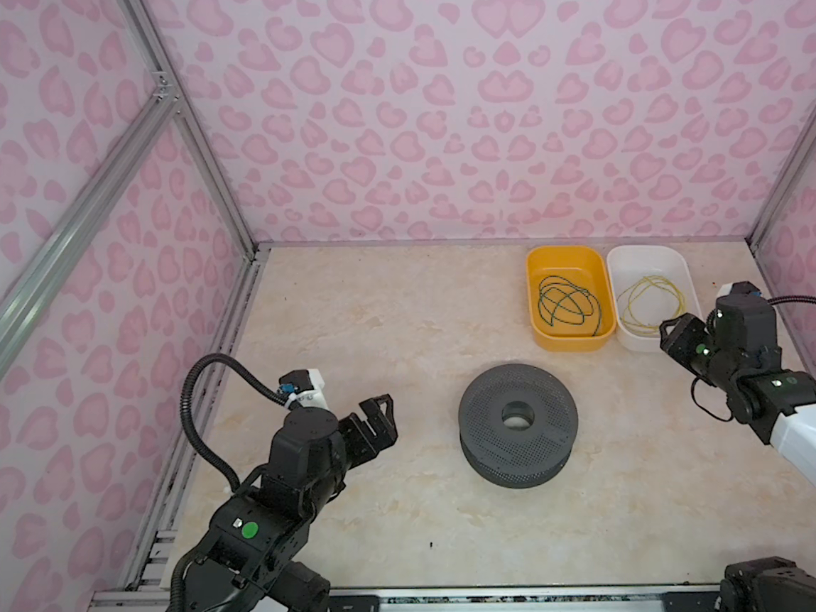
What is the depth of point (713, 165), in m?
1.116
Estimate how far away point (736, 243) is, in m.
1.264
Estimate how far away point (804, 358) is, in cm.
108.1
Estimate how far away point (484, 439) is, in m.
0.857
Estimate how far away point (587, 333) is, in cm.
106.6
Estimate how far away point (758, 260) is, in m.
1.260
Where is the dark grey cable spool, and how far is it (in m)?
(528, 458), 0.837 m
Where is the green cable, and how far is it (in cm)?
(559, 299), 111.1 cm
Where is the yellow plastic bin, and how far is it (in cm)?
(572, 290), 111.9 cm
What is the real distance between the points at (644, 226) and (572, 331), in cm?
35.0
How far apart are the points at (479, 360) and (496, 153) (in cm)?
42.2
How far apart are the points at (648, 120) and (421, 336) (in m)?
0.616
